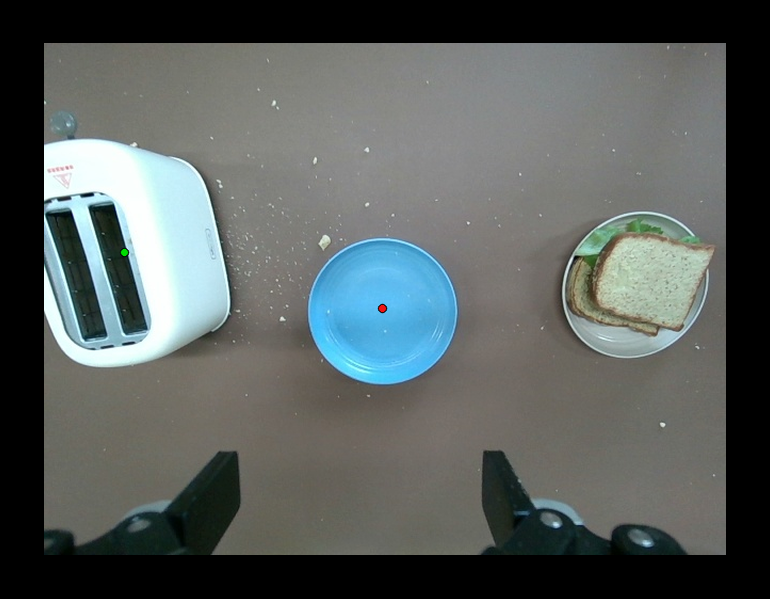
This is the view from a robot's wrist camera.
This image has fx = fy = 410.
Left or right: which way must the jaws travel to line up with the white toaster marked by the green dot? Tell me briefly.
Left, that's it.

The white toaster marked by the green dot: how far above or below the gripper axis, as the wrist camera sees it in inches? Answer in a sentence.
Nudge it 4 in up.

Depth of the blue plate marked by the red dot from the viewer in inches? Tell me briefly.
Maybe 22 in.

